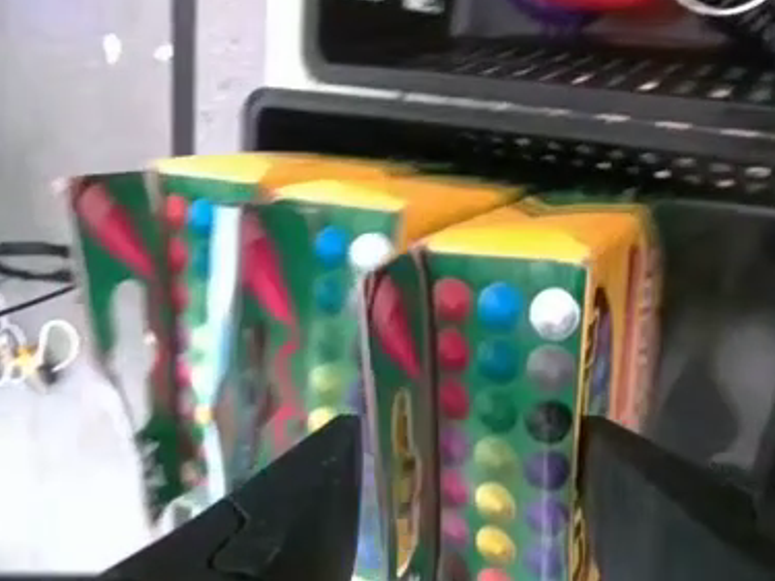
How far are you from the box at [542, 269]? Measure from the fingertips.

3.2 cm

